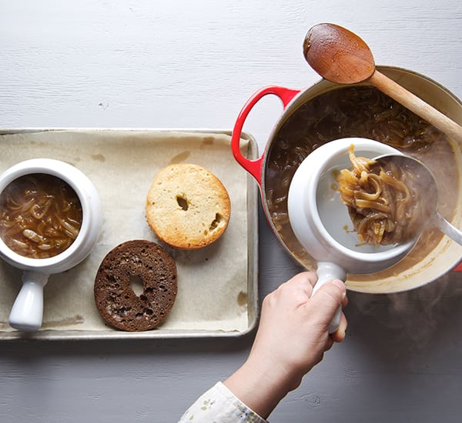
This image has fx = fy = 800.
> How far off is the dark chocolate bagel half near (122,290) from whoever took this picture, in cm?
91 cm
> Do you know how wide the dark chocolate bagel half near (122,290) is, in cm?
9 cm
